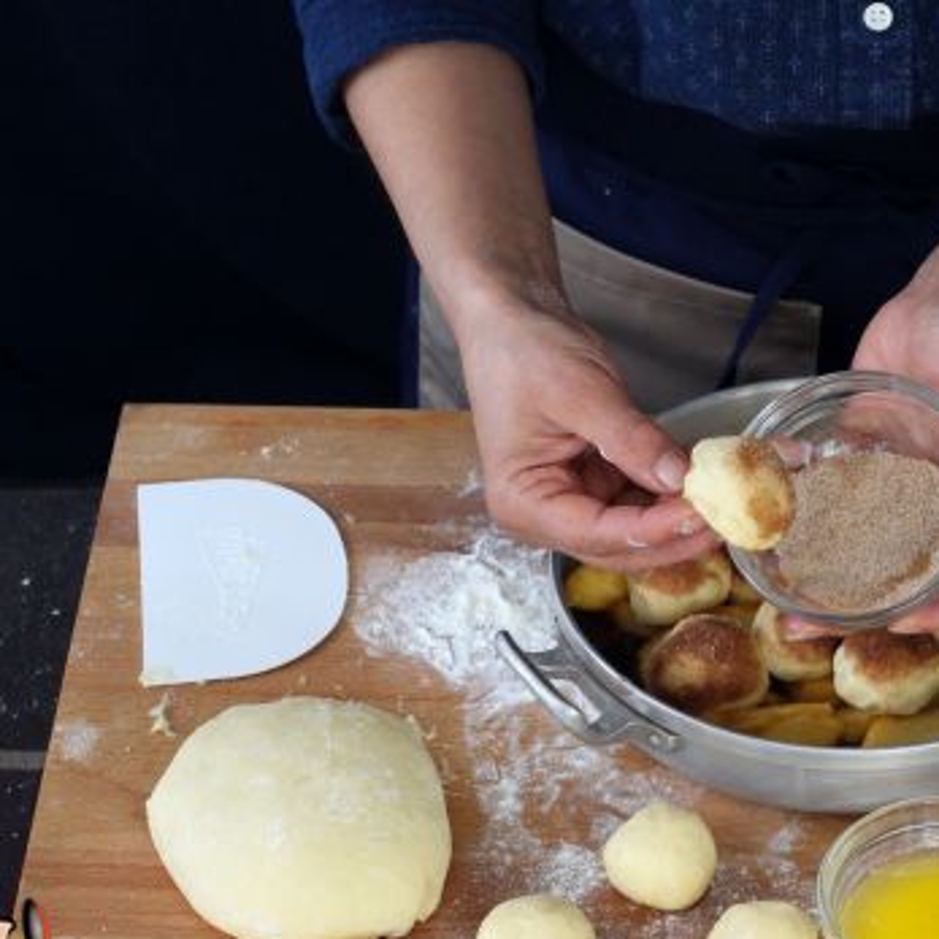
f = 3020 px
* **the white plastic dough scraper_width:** 0.11 m
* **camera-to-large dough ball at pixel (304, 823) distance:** 1.40 m
